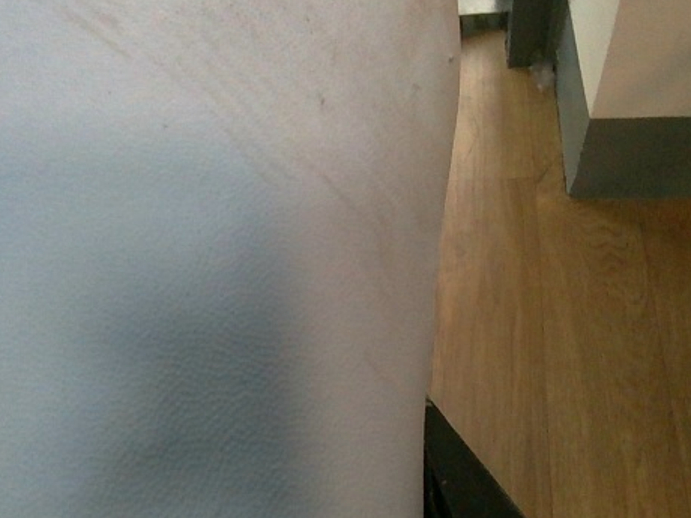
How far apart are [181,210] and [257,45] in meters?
0.021

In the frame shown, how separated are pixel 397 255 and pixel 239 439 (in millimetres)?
27

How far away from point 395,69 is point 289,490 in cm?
4.9

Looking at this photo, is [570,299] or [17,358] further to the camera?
[570,299]

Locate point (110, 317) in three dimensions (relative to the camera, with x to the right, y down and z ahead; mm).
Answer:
(-25, 6, 62)

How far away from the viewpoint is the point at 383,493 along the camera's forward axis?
0.222ft

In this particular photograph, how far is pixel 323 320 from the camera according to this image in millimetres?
65

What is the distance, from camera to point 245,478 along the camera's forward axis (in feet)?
0.201

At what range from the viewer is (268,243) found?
0.064 meters

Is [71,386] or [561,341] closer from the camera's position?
[71,386]

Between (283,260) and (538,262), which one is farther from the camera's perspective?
(538,262)

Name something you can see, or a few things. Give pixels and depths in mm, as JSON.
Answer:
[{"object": "pillar", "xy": [687, 78], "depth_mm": 571}, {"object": "pale blue slide", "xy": [132, 257], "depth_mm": 63}]

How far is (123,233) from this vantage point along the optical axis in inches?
2.47

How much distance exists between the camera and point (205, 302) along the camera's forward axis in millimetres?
63

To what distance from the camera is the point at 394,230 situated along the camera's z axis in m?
0.070

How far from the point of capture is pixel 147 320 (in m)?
0.062

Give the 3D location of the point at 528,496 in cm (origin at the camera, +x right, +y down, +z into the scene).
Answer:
(15.7, 20.4, 51.0)
